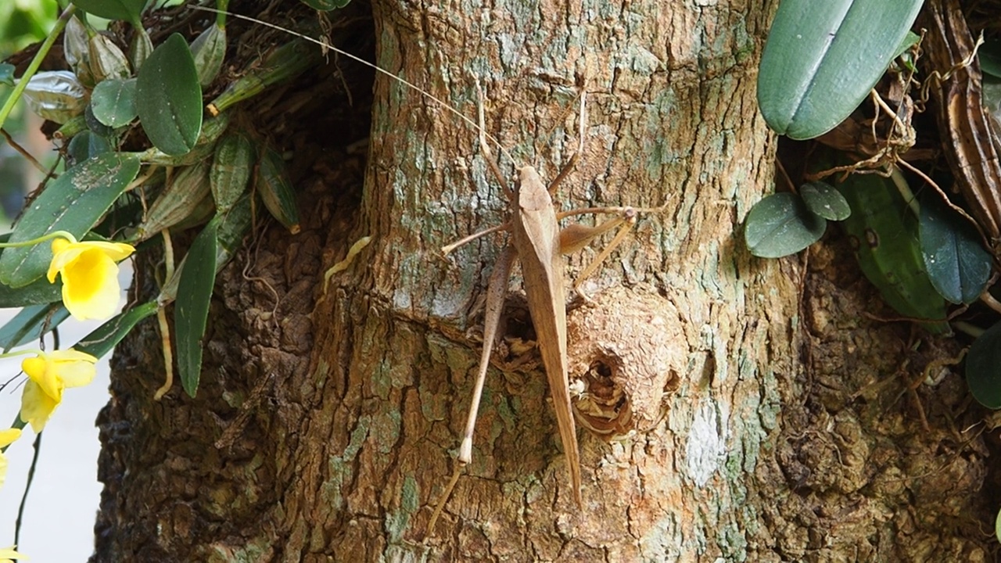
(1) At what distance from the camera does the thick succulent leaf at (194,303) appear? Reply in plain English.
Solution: Depth: 326 millimeters.
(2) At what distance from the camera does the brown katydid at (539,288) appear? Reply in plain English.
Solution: Depth: 285 millimeters.
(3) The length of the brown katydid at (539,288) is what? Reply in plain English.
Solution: It comes to about 99 millimeters.
